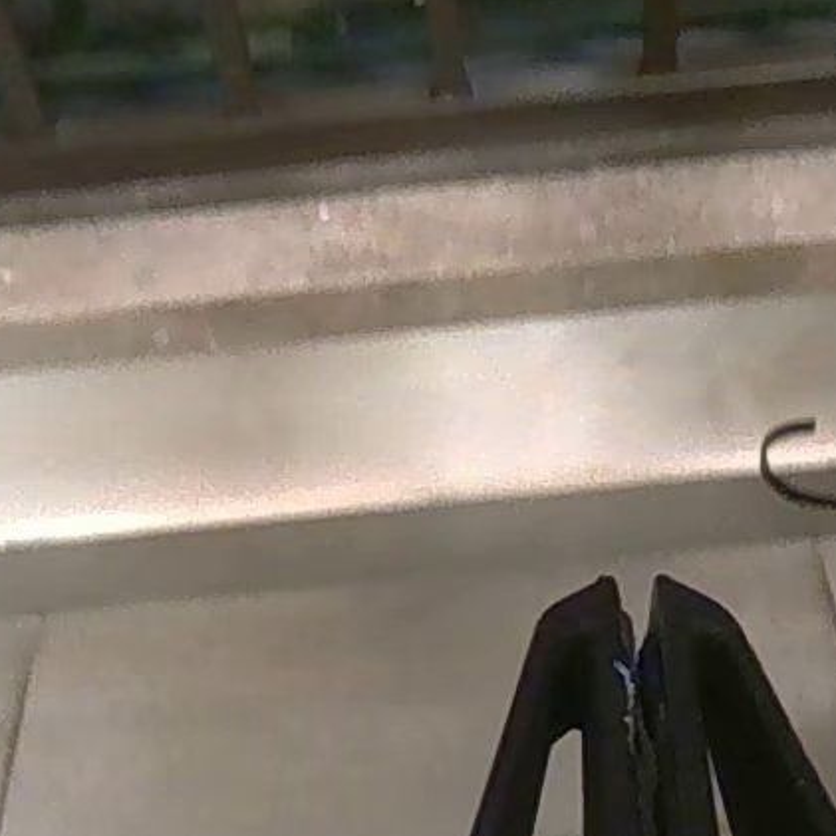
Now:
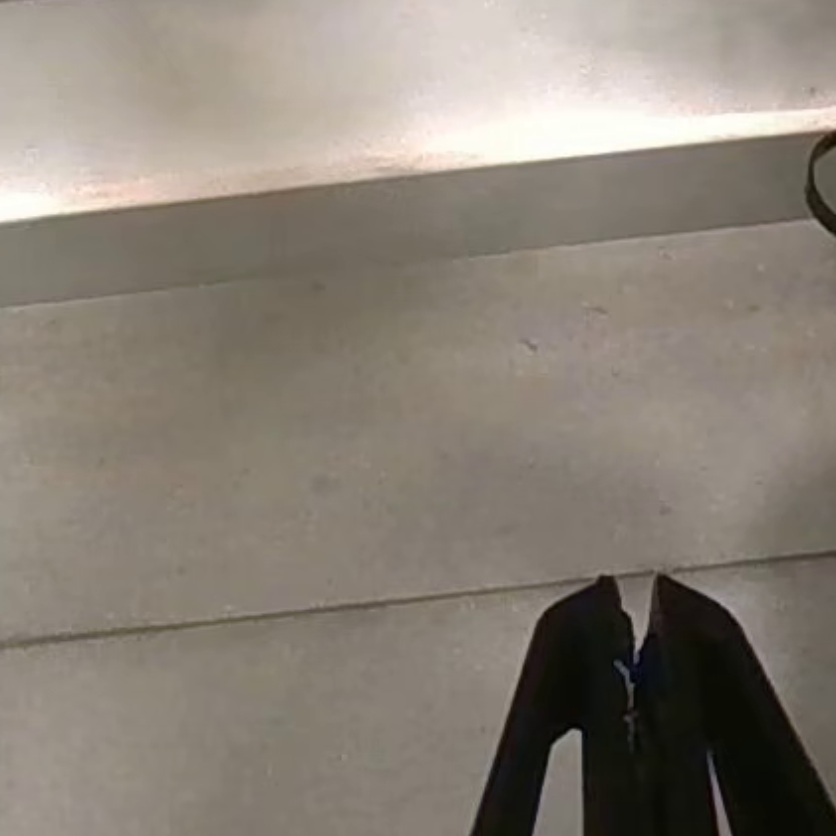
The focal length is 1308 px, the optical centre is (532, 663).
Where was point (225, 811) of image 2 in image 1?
out of view
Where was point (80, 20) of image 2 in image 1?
[194, 377]
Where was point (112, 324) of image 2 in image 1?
[191, 623]
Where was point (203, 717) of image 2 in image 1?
out of view
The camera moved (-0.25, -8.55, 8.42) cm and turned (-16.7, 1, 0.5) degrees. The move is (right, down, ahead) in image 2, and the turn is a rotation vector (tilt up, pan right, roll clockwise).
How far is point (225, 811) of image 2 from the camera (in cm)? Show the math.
In image 1: out of view, so can't triangulate
Estimated depth ≈ 70.2 cm
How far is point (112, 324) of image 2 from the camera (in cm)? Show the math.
In image 1: (191, 623)
Lens distortion: small
Corrected for the turn = (191, 623) rotated by (16.7, -1, -0.5) degrees = (145, 229)
Shift in y = 229 − 324 = -95 px
Pixels from centre = 229 − 663 = -434 px
Depth = (focal length × move down − pixels from centre × move ahead) / shift = (1308 × (-8.55) − (-434) × 8.42) / (-95) = (-11183.4 − (-3654.28)) / (-95) = -7529.12 / (-95) = 79.3 cm
